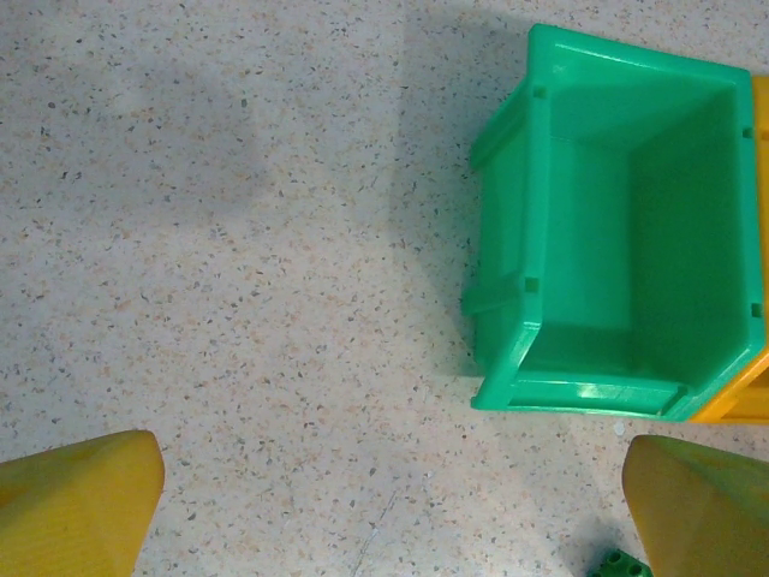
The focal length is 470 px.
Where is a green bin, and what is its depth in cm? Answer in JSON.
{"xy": [505, 241], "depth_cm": 24.1}
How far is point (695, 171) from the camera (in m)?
0.251
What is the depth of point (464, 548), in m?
0.251
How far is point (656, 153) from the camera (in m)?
0.281
